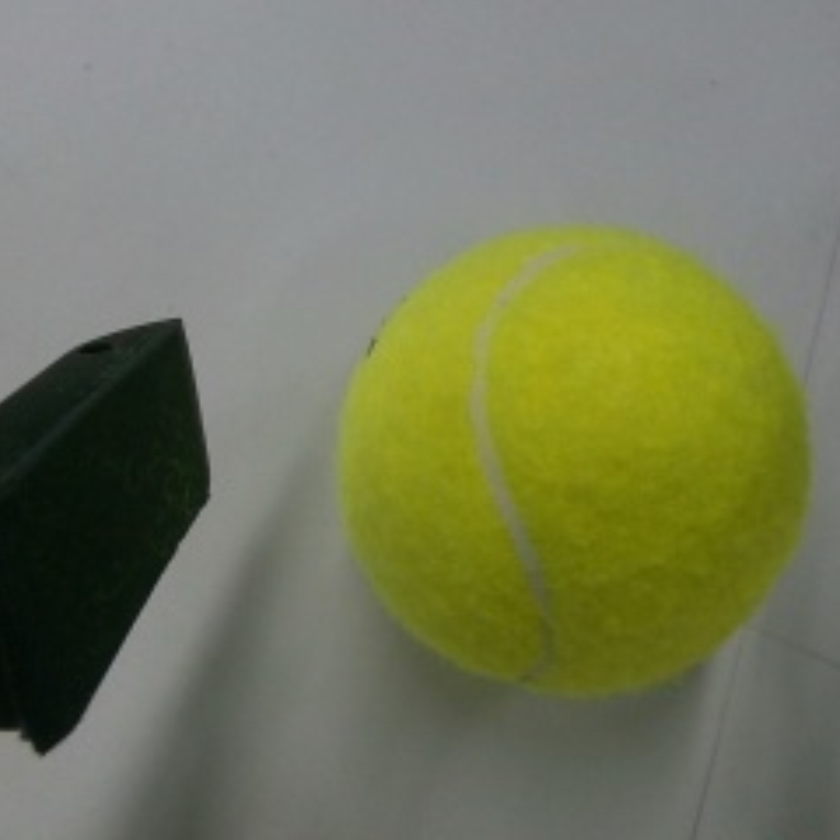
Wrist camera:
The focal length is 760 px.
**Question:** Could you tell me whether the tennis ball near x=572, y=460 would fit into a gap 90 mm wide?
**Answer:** yes

